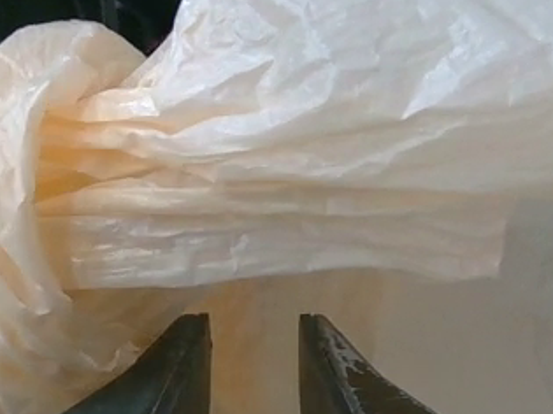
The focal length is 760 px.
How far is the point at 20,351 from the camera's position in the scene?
4.23 inches

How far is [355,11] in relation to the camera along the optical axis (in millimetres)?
106

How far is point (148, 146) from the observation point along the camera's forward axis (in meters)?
0.103

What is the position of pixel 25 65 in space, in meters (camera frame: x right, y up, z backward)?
(-0.036, 0.020, -0.108)

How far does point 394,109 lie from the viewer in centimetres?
10.0

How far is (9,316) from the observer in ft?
0.343

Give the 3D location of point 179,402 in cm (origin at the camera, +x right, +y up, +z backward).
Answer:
(-1.3, -2.5, -9.9)

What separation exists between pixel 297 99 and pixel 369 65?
0.011 metres

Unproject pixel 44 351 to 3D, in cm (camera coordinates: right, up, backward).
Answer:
(-3.3, -2.1, -10.8)

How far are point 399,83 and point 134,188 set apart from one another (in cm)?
3.8

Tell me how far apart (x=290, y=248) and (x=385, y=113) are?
2.3 cm

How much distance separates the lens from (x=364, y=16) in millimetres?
105

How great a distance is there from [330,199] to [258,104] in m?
0.016

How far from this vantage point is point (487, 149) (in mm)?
101

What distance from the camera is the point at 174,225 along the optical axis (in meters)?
0.106

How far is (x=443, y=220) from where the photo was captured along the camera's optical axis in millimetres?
107
